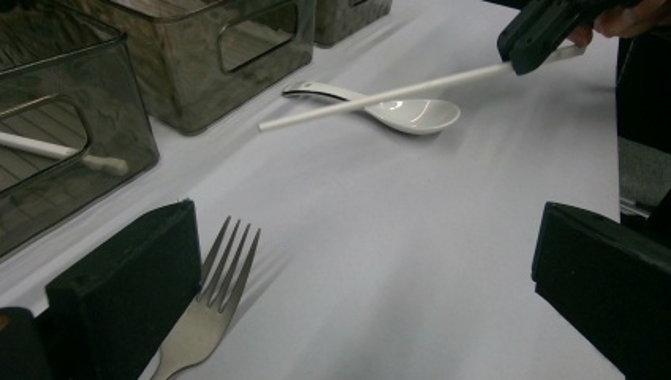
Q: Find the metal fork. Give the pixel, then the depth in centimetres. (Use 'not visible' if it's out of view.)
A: x=208, y=309, 15.1 cm
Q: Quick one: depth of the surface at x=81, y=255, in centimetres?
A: 16.2 cm
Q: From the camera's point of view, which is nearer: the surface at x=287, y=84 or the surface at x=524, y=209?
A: the surface at x=524, y=209
